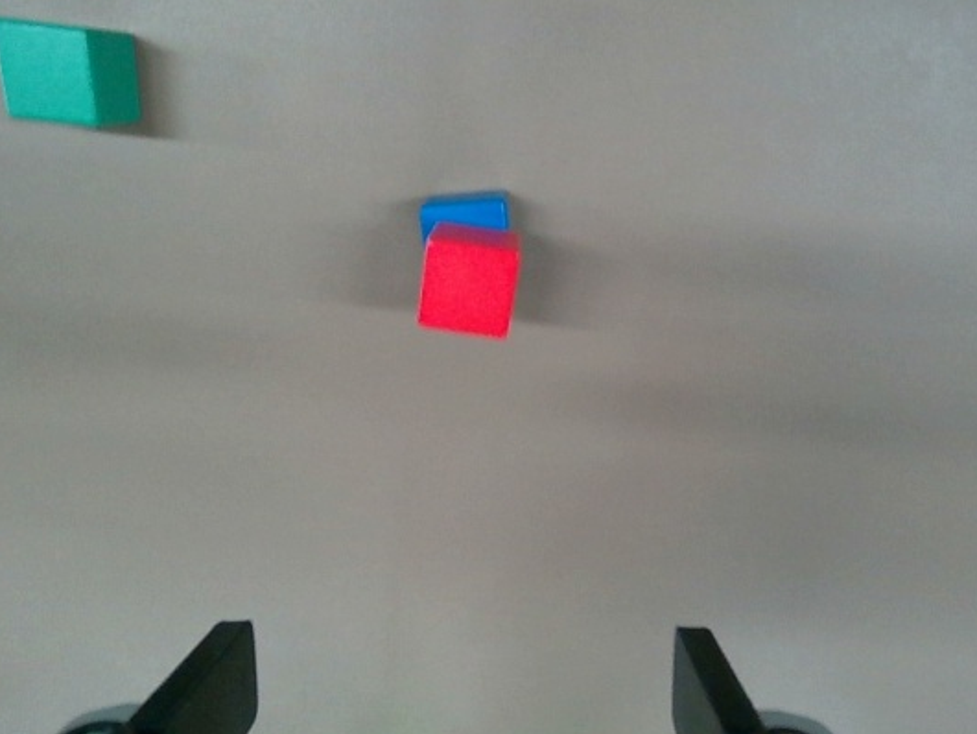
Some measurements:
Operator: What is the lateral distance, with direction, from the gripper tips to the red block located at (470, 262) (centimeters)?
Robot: That's 1.2 cm to the left.
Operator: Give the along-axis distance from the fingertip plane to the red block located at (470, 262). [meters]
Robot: 0.220 m in the pointing direction.
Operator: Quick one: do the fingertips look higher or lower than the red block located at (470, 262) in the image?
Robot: In the image, the fingertips appear lower than the red block located at (470, 262).
